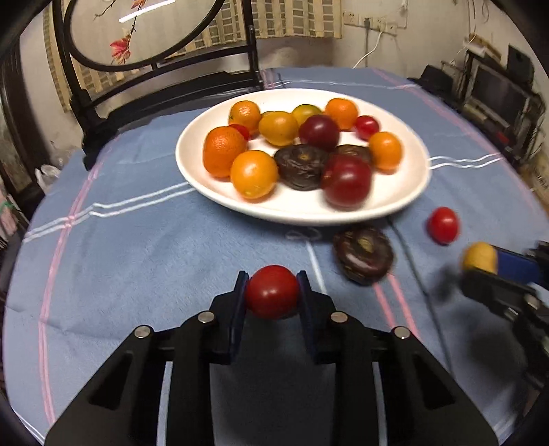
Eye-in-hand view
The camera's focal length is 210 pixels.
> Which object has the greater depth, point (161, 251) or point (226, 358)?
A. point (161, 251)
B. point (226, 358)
A
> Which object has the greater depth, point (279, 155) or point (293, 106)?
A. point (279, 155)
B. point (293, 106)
B
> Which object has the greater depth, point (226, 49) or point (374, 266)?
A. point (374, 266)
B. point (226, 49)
B
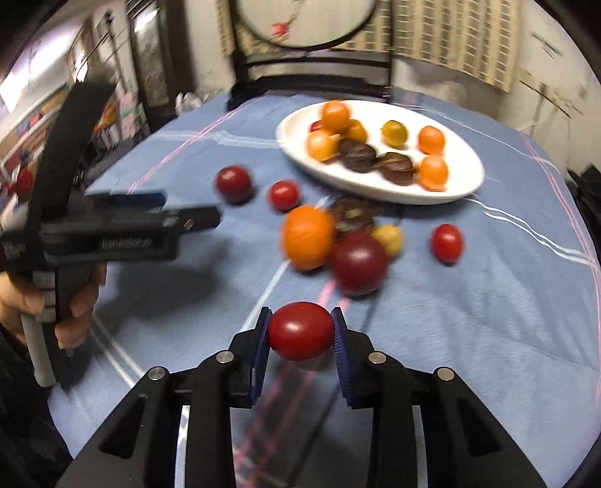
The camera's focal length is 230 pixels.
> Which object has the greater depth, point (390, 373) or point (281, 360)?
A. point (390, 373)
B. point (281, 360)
B
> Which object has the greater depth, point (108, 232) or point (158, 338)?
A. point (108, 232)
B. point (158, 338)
B
